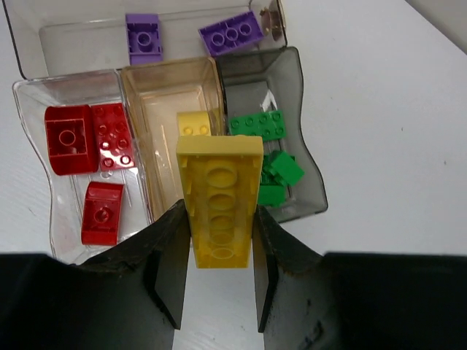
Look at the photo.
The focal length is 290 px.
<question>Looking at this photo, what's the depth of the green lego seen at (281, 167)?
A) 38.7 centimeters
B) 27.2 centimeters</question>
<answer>B)</answer>
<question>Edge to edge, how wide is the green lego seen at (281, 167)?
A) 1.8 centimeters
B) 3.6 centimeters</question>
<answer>B)</answer>
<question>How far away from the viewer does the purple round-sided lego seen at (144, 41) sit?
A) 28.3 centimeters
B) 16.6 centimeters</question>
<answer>A)</answer>
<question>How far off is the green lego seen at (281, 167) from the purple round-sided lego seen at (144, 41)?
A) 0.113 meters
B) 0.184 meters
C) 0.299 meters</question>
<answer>B)</answer>
